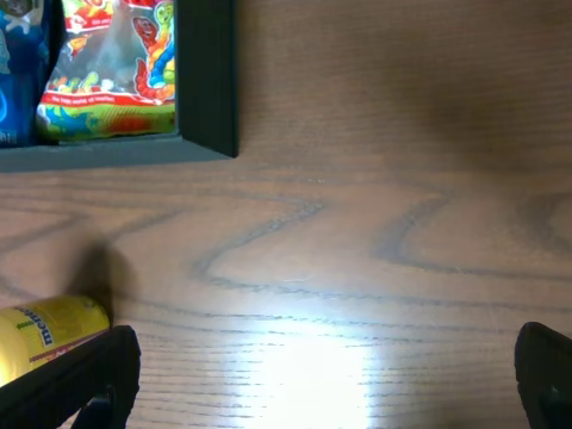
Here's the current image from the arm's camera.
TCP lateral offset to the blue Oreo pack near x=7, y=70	Left by 21.7cm
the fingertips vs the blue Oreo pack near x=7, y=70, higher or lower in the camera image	Lower
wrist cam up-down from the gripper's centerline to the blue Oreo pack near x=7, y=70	Up by 5.1cm
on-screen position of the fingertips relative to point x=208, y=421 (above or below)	Above
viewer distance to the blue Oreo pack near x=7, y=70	26.4cm
